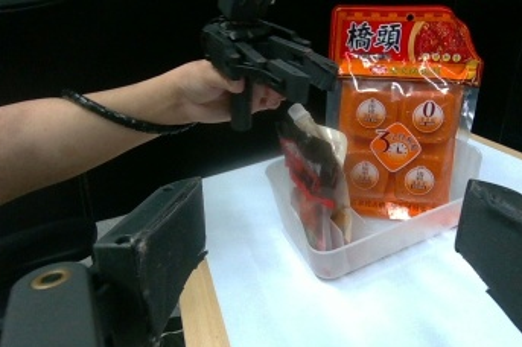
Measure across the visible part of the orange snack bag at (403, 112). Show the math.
Actual span ≈ 17.5 cm
Opposite edges: (329, 112), (472, 112)
Span in pixels = 472 - 329 = 143 px
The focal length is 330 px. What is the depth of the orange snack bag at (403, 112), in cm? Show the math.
Distance = focal length · actual span / span in pixels = 330 · 17.5 / 143 = 40.4 cm
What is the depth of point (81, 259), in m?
0.440
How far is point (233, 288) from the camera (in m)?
0.376
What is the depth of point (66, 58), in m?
0.895
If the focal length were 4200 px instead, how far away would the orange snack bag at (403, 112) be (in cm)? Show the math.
Distance = focal length · actual span / span in pixels = 4200 · 17.5 / 143 = 514.0 cm
